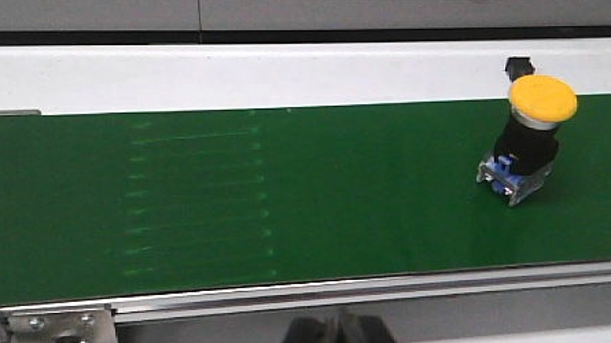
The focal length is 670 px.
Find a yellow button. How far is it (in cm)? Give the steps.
Location: (541, 96)
Edge pixels: (510, 98), (575, 98)
Span in pixels = 575 - 510 = 65 px
True span ≈ 3.4 cm
Depth = focal length * true span / span in pixels = 670 * 3.4 / 65 = 35.0 cm
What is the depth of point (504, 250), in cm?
38.7
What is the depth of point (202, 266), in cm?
36.4
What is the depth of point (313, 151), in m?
0.430
